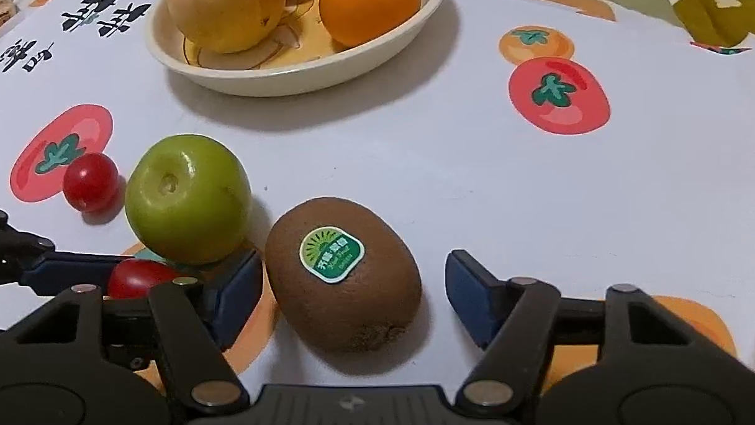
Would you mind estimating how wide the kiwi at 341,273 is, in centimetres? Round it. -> 5 cm.
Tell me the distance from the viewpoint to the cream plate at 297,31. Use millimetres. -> 291 mm.
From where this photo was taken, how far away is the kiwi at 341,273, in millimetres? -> 141 mm.
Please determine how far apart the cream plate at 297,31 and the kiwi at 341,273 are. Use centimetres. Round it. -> 19 cm.
